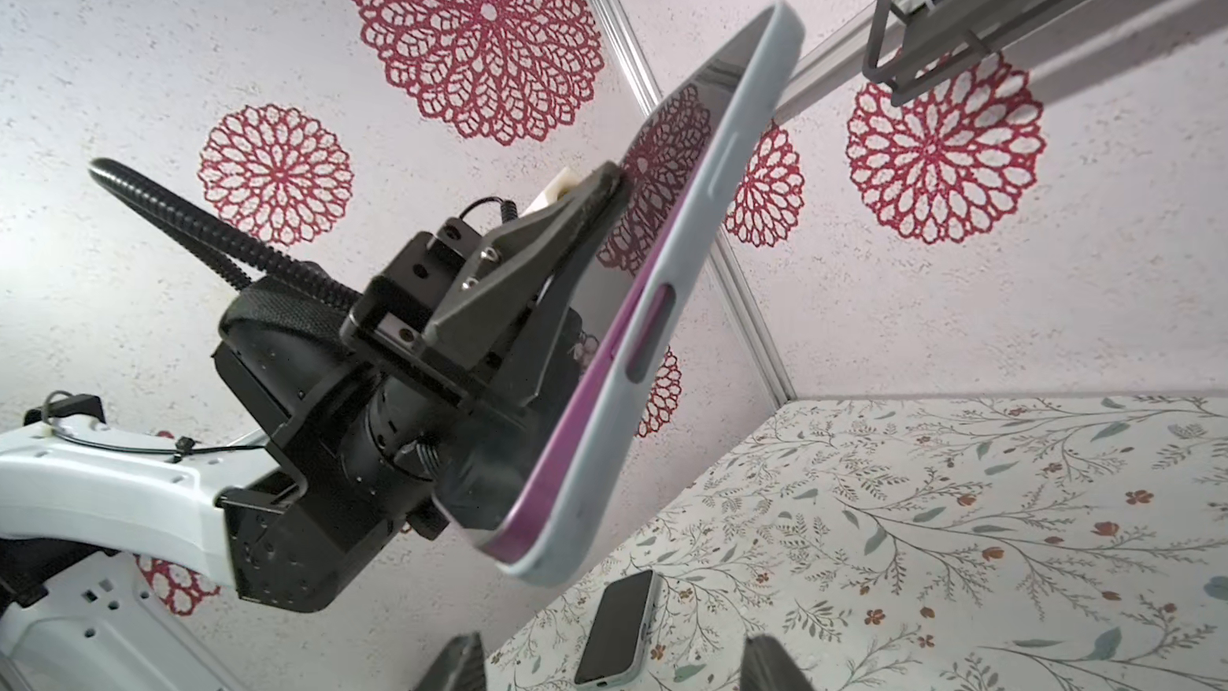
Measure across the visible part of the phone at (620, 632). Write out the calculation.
True size ~ 14.0 cm
Edges: (602, 688), (642, 571)
Size in the image = sqrt((642 - 602)**2 + (688 - 571)**2) = 124 px
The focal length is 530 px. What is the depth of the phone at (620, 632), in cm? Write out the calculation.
Depth = focal length * true size / size in the image = 530 * 14.0 / 124 = 59.8 cm
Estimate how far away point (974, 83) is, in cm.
53.3
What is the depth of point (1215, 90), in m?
0.408
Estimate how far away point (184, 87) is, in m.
0.640
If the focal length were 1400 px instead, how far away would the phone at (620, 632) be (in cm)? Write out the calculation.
Depth = focal length * true size / size in the image = 1400 * 14.0 / 124 = 158.1 cm
